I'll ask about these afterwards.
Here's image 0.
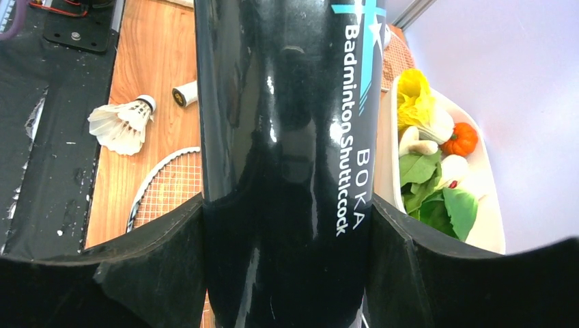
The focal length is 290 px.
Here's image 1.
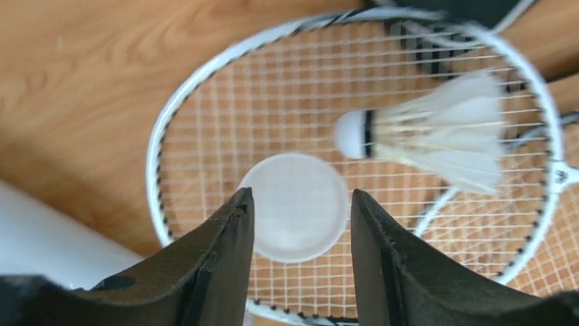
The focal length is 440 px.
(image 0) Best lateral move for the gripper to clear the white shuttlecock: right.
